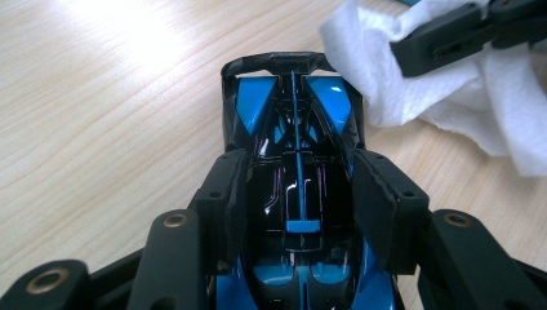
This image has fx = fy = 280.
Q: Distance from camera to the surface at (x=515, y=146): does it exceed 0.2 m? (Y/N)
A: N.
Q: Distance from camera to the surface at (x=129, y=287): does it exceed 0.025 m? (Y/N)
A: Y.
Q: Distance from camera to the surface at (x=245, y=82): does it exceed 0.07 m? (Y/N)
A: Y.
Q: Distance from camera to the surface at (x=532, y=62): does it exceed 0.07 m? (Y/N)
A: Y.
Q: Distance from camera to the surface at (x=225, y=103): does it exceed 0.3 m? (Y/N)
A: N.
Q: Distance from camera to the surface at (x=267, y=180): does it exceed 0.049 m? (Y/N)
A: Y.
